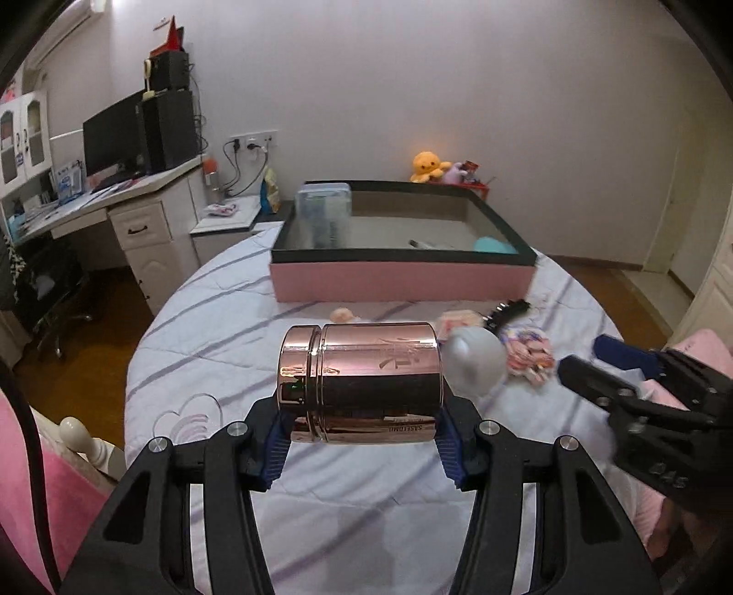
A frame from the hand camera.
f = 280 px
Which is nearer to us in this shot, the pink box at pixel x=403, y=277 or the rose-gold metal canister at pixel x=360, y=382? The rose-gold metal canister
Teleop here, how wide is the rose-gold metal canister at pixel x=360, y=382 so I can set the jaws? Approximately 5.5 cm
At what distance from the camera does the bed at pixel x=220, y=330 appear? Approximately 23.6 cm
